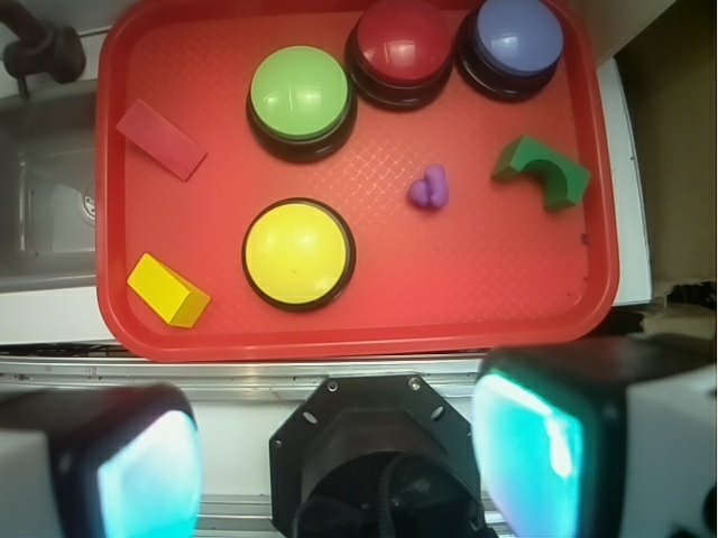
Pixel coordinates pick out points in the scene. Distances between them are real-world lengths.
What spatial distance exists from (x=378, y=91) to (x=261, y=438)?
28.4cm

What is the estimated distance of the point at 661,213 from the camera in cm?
30.0

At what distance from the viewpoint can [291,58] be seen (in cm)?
26.1

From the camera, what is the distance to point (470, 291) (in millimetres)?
293

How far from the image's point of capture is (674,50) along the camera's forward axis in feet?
0.873

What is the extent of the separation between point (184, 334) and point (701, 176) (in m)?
0.427

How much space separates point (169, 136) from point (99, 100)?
70 mm

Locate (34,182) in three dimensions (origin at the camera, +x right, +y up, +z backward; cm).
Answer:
(-25.9, 7.8, -29.1)

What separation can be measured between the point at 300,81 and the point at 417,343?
21.0cm

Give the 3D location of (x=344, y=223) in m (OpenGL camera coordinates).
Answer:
(0.003, 0.038, -0.279)

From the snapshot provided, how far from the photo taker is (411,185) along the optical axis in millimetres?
279

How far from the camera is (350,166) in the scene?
11.59 inches

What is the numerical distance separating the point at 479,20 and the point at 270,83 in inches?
6.59

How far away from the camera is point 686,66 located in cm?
25.9

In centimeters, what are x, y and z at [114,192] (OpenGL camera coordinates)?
(-18.0, 6.6, -28.6)

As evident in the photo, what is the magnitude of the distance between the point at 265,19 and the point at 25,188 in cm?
24.8

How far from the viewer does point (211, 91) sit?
11.63 inches

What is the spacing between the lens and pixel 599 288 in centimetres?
28.6
